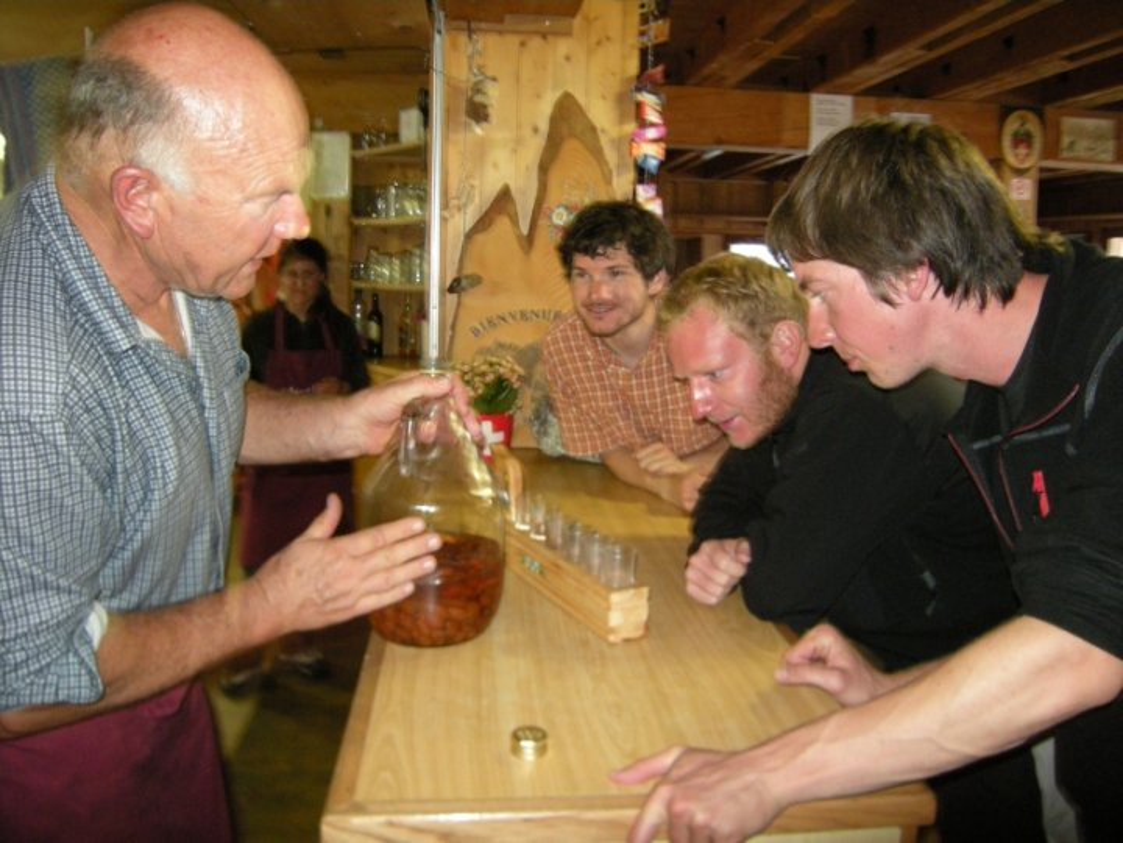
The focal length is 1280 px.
Question: Given the man in dark jacket at <843, 503> and the surface at <462, 97>, return the one closer to the camera. Answer in a sentence.
Answer: The man in dark jacket at <843, 503> is the nearer one.

Question: Which has the larger depth value, the woman in background or the wooden tray? Answer in a sentence.
Answer: The more distant is the woman in background.

Question: does the surface at <1022, 681> sit further than 0.6 meters away from the lens
Reply YES or NO.
Answer: YES

Question: the surface at <173, 587> further than 2.7 meters from cam
Reply YES or NO.
Answer: NO

Question: Tell me the distance between the man in dark jacket at <843, 503> and the woman in background at <295, 487>. Tell me briefly.
Answer: 2.21 meters or so.

Question: Could you tell me how far apart the surface at <462, 97> and the wooden tray at <579, 589> really are? Tell me briefly.
Answer: Estimated: 1.91 meters.

Question: How far is the surface at <1059, 579> from where the picture was taken? Tell me briefly.
Answer: Maybe 1.48 meters.

